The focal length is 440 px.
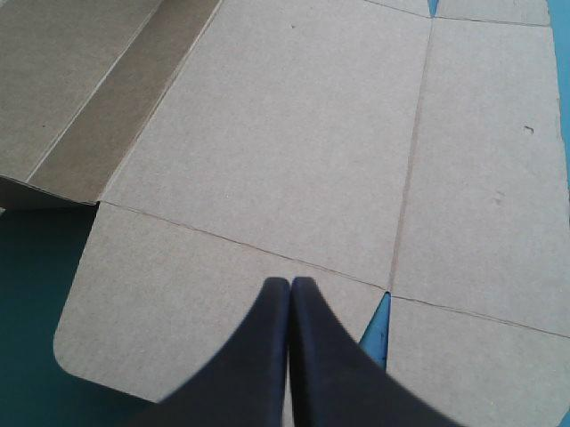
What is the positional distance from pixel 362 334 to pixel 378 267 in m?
0.043

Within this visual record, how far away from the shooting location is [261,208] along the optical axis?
30.1 centimetres

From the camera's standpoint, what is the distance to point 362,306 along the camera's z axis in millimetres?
258

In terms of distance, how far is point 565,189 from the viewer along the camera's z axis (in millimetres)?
291

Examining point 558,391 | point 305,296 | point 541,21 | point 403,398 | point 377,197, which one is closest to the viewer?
point 403,398

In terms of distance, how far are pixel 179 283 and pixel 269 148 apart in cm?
12.0

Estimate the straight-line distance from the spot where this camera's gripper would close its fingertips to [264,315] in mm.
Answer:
29

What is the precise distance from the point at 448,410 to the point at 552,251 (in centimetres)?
11.6

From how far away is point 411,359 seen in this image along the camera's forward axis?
239mm

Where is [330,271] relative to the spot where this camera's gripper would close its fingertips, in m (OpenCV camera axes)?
(0.027, 0.017, 0.149)

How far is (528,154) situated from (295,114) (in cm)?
17.1

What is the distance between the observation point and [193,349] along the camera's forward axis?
0.249 meters

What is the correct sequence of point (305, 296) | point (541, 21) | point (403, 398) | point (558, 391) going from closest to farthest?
point (403, 398) < point (305, 296) < point (558, 391) < point (541, 21)

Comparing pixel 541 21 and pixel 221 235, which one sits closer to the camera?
pixel 221 235

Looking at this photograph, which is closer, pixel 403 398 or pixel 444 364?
pixel 403 398

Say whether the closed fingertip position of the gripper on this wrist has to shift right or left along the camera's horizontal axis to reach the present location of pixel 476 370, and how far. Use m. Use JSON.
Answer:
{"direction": "right", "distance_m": 0.100}

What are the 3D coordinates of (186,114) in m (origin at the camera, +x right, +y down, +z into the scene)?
(-0.079, -0.064, 0.358)

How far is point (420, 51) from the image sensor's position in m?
0.383

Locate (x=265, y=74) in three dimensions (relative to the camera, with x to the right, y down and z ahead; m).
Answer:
(-0.016, -0.102, 0.380)

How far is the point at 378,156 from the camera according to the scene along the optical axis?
0.320 metres

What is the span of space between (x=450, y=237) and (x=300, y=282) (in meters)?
0.192

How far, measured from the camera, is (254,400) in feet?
0.214

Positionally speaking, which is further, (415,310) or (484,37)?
(484,37)

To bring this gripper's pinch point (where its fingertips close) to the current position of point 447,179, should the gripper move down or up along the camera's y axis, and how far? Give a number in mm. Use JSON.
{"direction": "up", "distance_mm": 42}

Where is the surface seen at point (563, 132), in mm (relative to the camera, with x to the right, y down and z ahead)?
(201, -43, 320)

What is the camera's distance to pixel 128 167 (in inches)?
12.95

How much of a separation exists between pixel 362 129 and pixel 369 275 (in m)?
0.120
